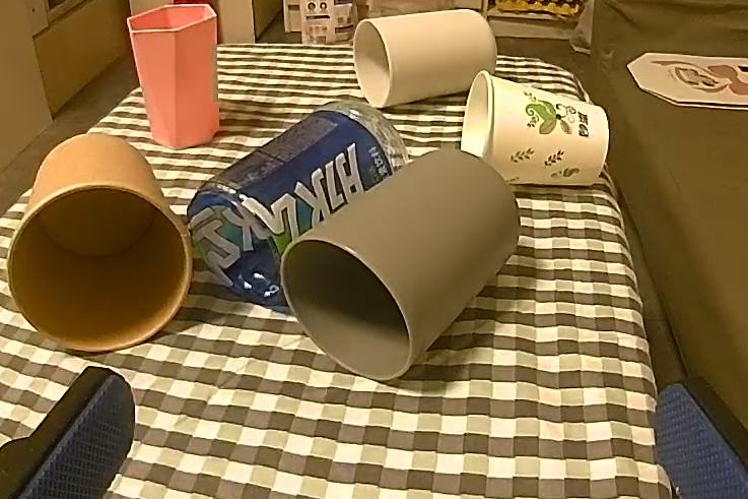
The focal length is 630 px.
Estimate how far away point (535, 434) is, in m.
0.237
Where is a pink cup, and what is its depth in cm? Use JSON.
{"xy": [175, 41], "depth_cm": 39.2}
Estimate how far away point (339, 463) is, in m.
0.229
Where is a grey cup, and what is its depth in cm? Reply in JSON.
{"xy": [384, 274], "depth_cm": 23.2}
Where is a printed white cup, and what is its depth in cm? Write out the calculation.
Pixel: (536, 137)
Edges: (520, 183), (547, 93)
Span in pixels = √((547 − 520)² + (183 − 93)²) = 94 px
Real span ≈ 5.7 cm
Distance = focal length × real span / span in pixels = 630 × 5.7 / 94 = 38.2 cm
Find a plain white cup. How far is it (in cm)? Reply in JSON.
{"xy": [406, 59], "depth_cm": 46.5}
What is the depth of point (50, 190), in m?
0.243
